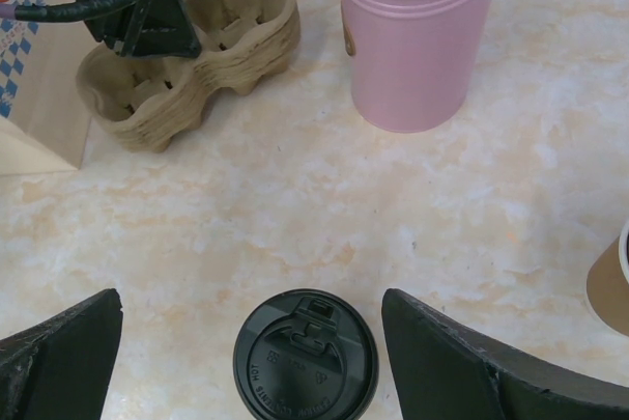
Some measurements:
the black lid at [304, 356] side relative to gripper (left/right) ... right
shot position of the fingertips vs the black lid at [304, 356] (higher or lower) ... higher
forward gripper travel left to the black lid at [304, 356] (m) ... 0.039
